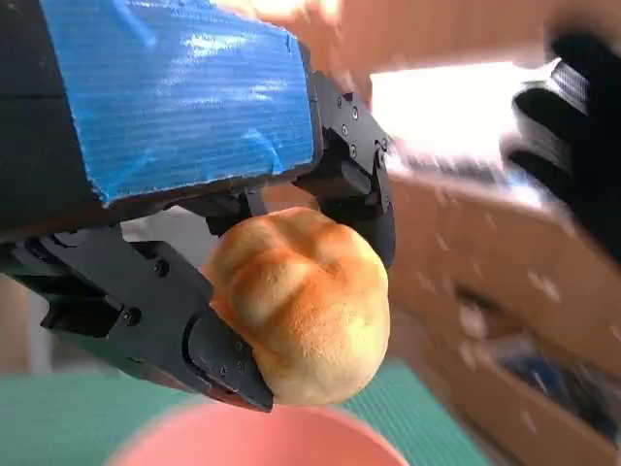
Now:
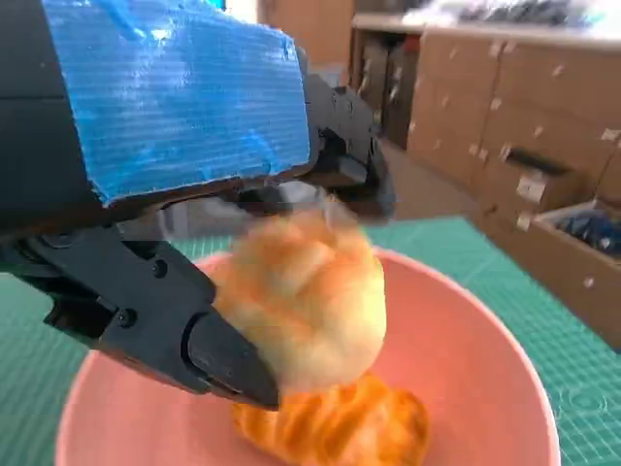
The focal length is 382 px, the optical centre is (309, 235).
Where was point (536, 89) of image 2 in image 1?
[472, 233]
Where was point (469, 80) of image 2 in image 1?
[416, 217]
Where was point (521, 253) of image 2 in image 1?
[463, 385]
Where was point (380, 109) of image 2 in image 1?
hidden
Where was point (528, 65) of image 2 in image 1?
[465, 212]
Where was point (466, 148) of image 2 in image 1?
[413, 275]
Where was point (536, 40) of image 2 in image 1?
[470, 193]
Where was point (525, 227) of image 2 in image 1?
[466, 359]
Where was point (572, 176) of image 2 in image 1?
[506, 313]
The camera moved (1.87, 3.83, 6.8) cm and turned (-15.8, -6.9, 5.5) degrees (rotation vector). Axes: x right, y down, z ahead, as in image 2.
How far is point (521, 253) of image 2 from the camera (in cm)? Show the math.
In image 1: (463, 385)
Lens distortion: small
With the camera's turn undone = (463, 385) rotated by (15.8, 6.9, -5.5) degrees = (517, 261)
Disparity in y = 261 - 253 = 8 px, too small to triangulate
Estimated depth ≈ 153.1 cm
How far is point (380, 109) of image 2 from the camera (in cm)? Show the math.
In image 1: hidden, so can't triangulate
Estimated depth ≈ 309.1 cm
